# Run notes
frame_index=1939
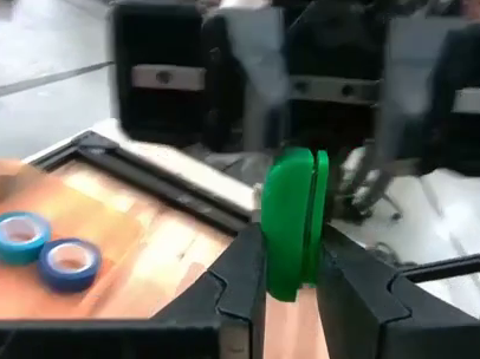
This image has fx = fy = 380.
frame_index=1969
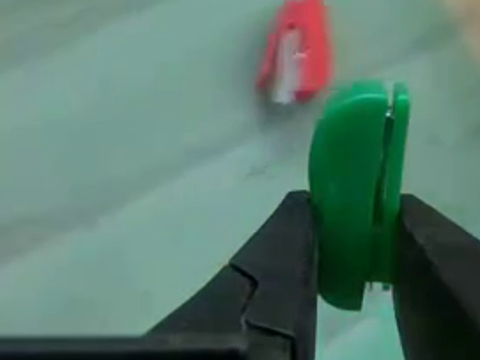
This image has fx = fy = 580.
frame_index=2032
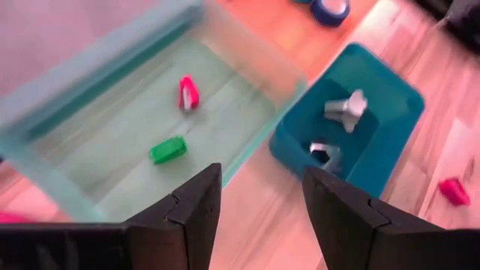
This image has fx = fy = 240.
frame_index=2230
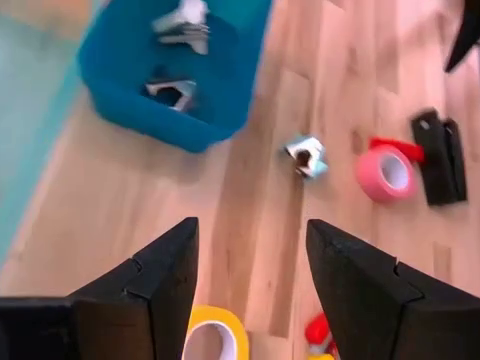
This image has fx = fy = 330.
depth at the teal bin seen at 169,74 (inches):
12.4
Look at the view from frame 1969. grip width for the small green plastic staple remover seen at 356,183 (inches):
0.6
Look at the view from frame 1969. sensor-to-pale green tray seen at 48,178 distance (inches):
7.5
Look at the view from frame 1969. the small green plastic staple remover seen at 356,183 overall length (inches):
1.5
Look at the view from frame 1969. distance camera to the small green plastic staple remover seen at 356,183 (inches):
3.7
